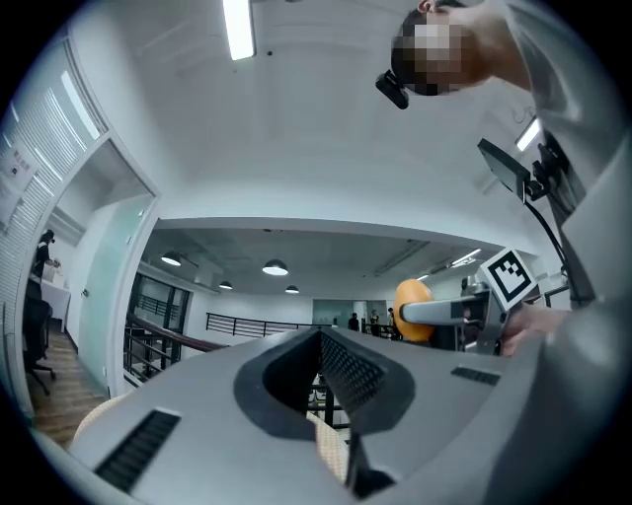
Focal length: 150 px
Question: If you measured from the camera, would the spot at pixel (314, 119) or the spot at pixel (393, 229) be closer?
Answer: The spot at pixel (393, 229)

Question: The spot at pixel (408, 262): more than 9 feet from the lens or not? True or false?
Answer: True

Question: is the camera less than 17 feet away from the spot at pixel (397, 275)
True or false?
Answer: False

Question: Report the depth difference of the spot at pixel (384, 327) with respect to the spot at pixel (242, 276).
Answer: -5.9 feet

